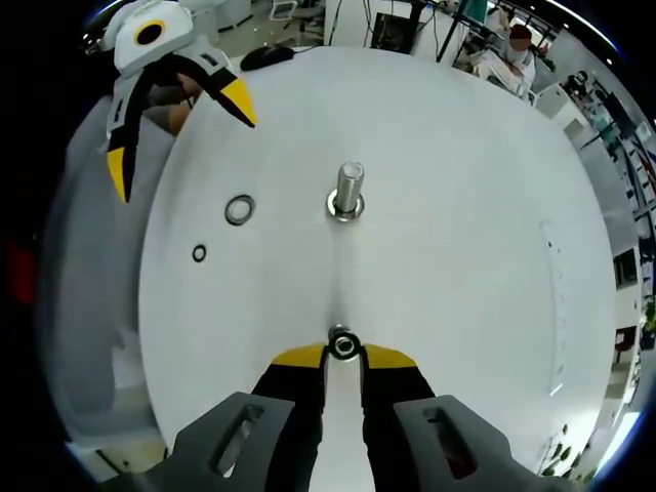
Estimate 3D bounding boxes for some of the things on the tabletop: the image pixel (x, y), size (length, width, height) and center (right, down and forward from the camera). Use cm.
- silver metal bolt: [345, 203], [3.2, 2.7, 6.6], [1.6, -4.1, 17.9] cm

